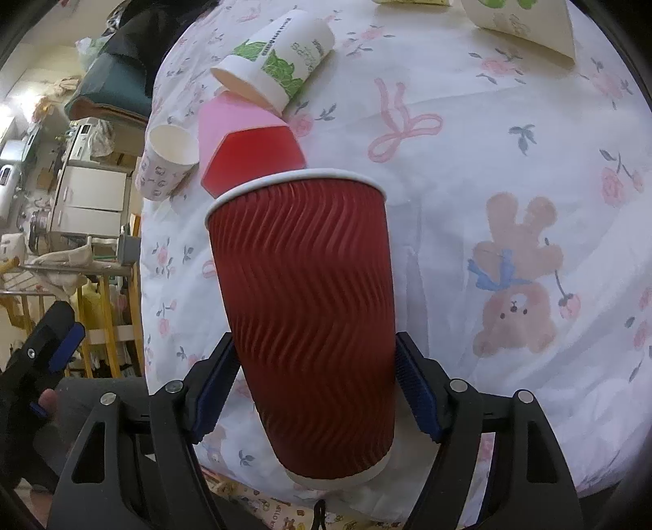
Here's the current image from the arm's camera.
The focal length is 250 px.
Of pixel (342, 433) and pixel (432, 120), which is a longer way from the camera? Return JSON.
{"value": "pixel (432, 120)"}

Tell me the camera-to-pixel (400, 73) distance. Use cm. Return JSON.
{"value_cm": 12.3}

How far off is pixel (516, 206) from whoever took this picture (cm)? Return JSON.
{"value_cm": 9.1}

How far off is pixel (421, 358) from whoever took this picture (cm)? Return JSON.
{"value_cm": 8.8}

